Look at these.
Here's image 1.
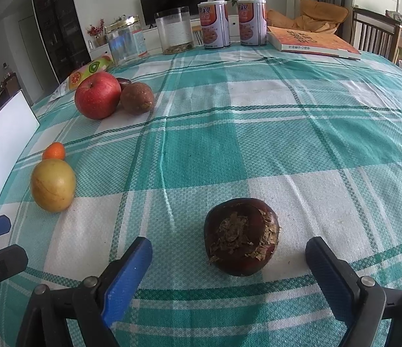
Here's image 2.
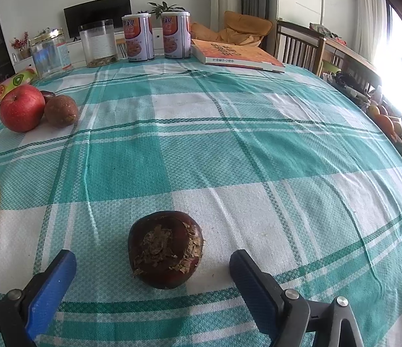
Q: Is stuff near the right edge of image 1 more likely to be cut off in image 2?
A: No
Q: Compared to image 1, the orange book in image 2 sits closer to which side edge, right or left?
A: Left
